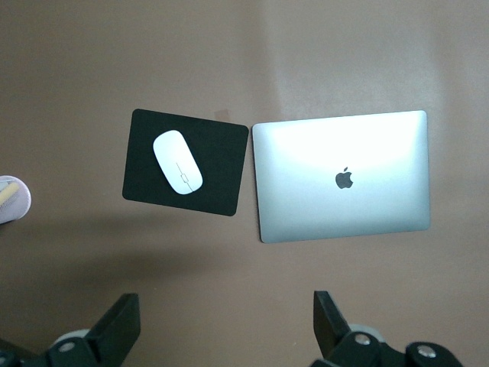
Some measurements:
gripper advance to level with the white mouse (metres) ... 0.346
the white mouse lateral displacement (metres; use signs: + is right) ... -0.103
